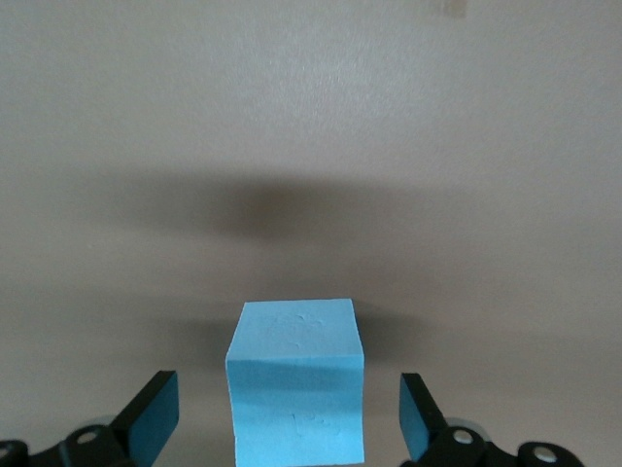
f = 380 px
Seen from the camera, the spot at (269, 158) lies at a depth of 19 cm.
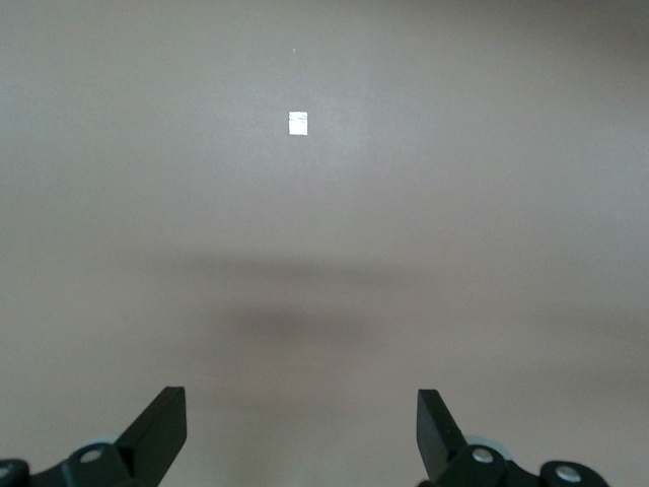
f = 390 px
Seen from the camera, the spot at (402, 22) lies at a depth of 52 cm.
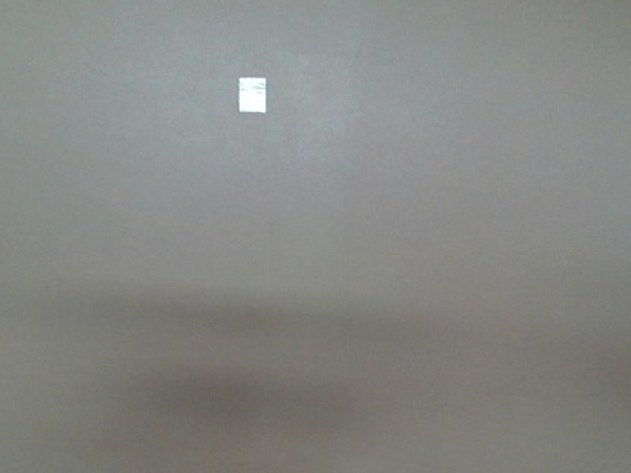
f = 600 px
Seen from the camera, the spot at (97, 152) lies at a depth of 54 cm.
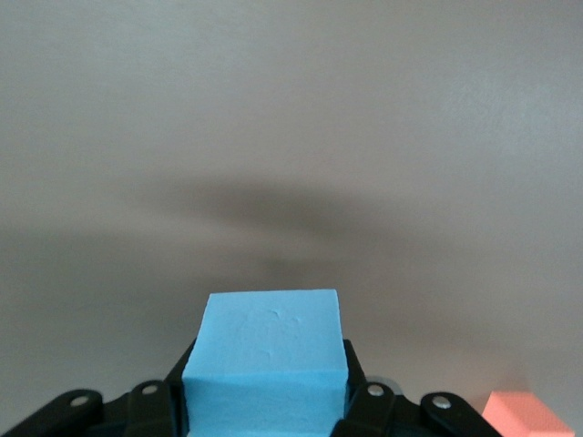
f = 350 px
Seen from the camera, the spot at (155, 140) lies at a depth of 27 cm.
